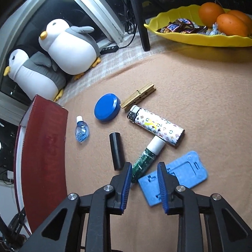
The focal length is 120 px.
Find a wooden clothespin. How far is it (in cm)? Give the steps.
Position in the image: (139, 94)
Opposite edges: (122, 108), (154, 84)
Size in the image = sqrt((154 - 122)^2 + (108 - 84)^2) = 40 px
Actual size ≈ 6.0 cm
Depth = focal length * actual size / size in the image = 120 * 6.0 / 40 = 18.0 cm
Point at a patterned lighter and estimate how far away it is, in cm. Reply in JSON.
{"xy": [155, 126], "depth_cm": 14.9}
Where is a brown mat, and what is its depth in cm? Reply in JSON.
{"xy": [230, 108], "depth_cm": 12.6}
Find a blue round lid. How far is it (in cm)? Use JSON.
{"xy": [105, 109], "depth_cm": 18.8}
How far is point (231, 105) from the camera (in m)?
0.127
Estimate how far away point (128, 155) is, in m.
0.163
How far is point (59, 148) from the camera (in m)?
0.212
